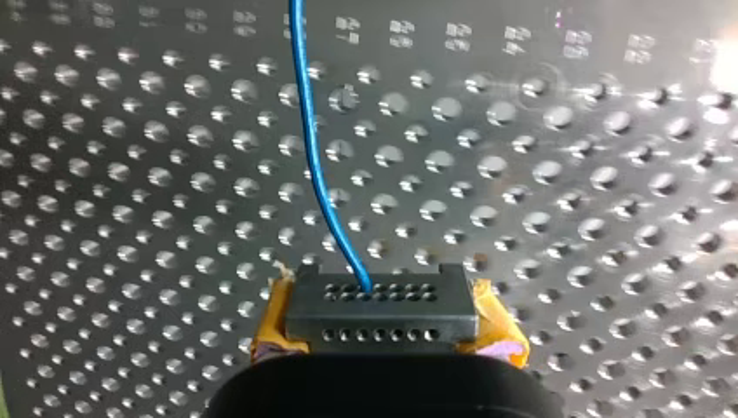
Operator: Give me the range from the camera to the spot at (660, 270). Measure in centimeters. Reply in plain English.
Robot: In this image, the depth of the spot at (660, 270) is roughly 20 cm.
Operator: Given 40 cm, is the spot at (594, 152) nearer the camera than that? (yes/no)
Robot: Yes.
Operator: Need depth of the spot at (94, 283) from the camera. Measure in centimeters. Reply in plain English.
Robot: The estimated depth of the spot at (94, 283) from the camera is 26 cm.
Operator: What is the distance between the camera and the spot at (712, 375) (centimeters)? Reply in plain English.
Robot: The camera's distance to the spot at (712, 375) comes out to 21 cm.
